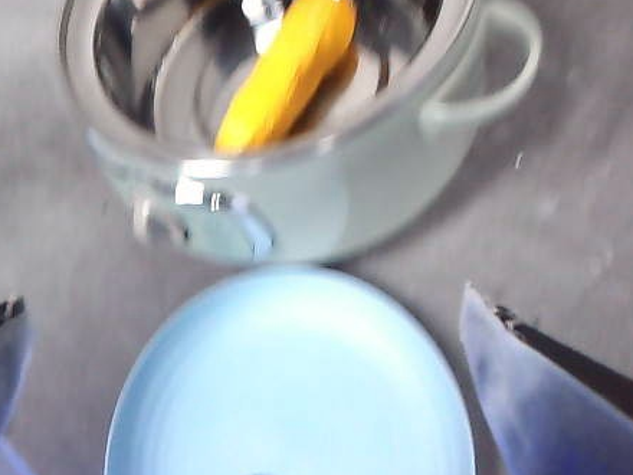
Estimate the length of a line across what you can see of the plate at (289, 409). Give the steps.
Physical size ~ 19.7 cm
Edge pixels: (117, 402), (463, 402)
Size in pixels = 463 - 117 = 346 px
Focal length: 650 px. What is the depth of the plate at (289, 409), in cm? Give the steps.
Distance from the camera = focal length * physical size / size in pixels = 650 * 19.7 / 346 = 37.0 cm
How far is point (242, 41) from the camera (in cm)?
47.5
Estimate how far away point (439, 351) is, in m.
0.369
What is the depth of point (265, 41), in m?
0.476
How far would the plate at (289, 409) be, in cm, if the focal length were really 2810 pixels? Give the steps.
Distance from the camera = focal length * physical size / size in pixels = 2810 * 19.7 / 346 = 160.0 cm
